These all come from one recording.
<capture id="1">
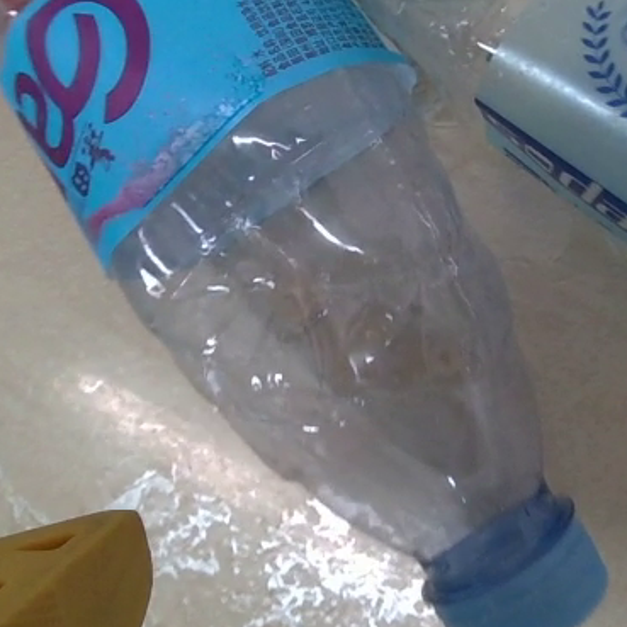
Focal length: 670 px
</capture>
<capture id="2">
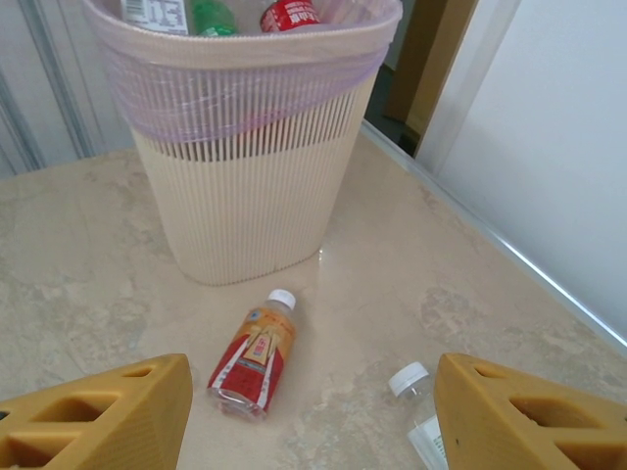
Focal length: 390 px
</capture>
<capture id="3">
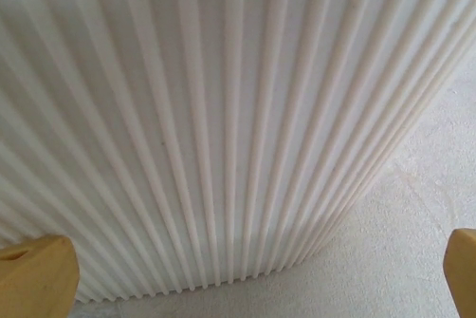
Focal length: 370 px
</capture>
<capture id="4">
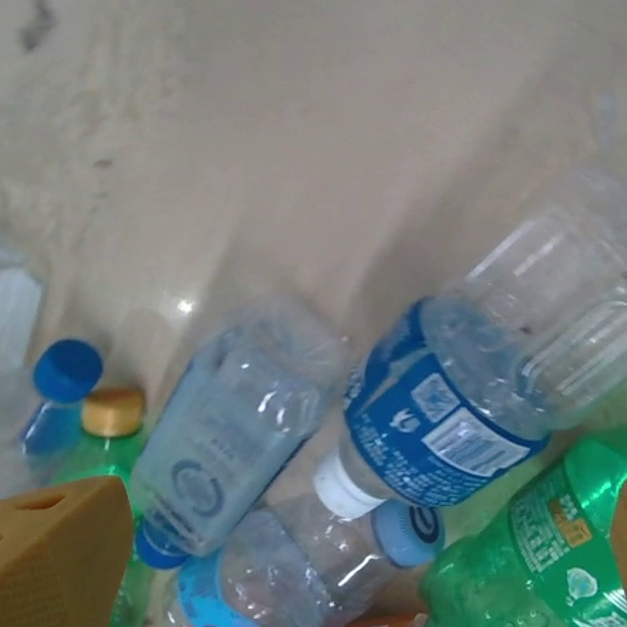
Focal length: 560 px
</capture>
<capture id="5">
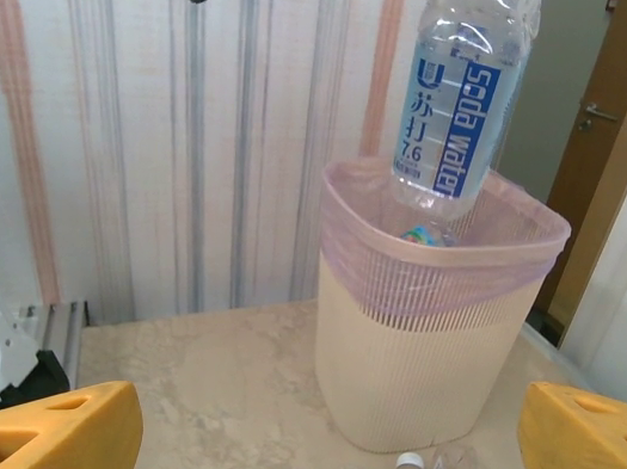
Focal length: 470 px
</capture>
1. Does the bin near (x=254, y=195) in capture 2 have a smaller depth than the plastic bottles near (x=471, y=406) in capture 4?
No.
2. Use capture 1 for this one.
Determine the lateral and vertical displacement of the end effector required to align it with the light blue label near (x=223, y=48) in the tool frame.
30 mm to the left, 61 mm up.
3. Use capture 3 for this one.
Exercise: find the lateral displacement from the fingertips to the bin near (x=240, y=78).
3 mm to the left.
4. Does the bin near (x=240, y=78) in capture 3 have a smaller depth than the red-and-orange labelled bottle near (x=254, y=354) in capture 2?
Yes.
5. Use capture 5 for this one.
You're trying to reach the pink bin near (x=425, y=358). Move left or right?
Right.
